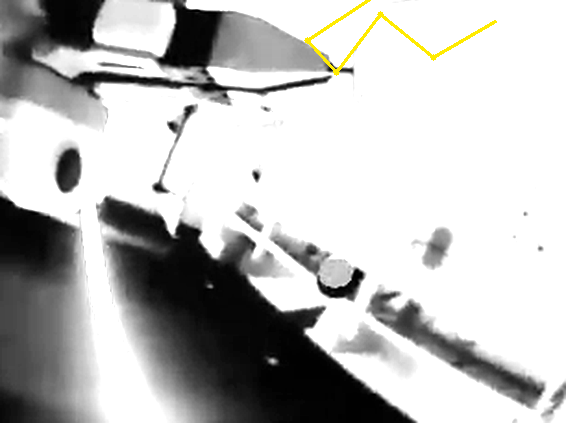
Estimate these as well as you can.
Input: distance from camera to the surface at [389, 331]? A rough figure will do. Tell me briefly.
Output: The surface at [389, 331] sits 9 ft from the camera.
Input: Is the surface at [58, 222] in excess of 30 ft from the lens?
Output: nope
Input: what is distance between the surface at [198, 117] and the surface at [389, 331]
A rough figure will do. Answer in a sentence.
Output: The segment joining the surface at [198, 117] and the surface at [389, 331] has a length of 6 ft.
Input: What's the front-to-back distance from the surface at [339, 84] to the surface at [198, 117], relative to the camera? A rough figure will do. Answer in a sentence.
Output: The front-to-back separation from the surface at [339, 84] back to the surface at [198, 117] is 6 ft.
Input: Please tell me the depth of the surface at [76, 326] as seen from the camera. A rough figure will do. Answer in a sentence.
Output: The distance between the lens and the surface at [76, 326] is 9 ft.
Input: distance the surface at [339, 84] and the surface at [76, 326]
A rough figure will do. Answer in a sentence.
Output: distance from the surface at [339, 84] to the surface at [76, 326] is roughly 10 ft
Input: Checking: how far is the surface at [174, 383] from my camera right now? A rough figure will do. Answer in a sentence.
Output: From the viewpoint of this photo, the surface at [174, 383] is 9 ft away.
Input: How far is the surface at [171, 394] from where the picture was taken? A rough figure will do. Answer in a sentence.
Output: The picture puts the surface at [171, 394] at a depth of 9 ft.
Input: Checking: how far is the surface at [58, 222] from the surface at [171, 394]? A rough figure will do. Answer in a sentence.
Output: The real-world distance between the surface at [58, 222] and the surface at [171, 394] is approximately 9 ft.
